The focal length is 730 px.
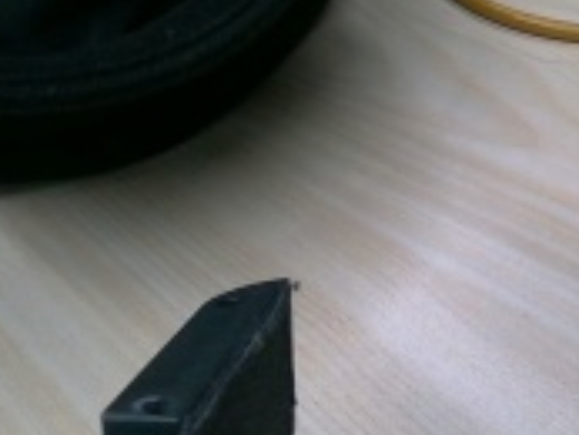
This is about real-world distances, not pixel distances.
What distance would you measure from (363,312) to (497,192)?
0.050m

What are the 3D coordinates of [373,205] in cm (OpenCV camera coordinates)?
(2.3, -0.3, 19.8)

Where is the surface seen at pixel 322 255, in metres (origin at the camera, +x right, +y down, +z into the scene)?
(0.009, 0.010, 0.191)

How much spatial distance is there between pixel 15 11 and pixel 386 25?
0.112 meters

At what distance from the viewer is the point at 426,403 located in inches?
6.05

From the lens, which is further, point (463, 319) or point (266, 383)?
point (463, 319)

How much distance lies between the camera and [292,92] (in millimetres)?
242

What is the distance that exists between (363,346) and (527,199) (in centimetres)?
6.0

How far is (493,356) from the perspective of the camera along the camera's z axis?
0.157m

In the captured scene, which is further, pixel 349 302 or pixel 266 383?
pixel 349 302

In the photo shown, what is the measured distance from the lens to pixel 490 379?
15.3 cm

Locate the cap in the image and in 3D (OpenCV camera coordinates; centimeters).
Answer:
(21,5), at (-7.0, -5.7, 22.0)

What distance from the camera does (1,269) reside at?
8.60 inches

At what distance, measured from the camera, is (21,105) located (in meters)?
0.164

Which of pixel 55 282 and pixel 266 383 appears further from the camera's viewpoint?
pixel 55 282

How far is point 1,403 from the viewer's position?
0.186 metres

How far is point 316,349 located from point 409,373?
0.078 ft

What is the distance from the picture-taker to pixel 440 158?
0.668 ft
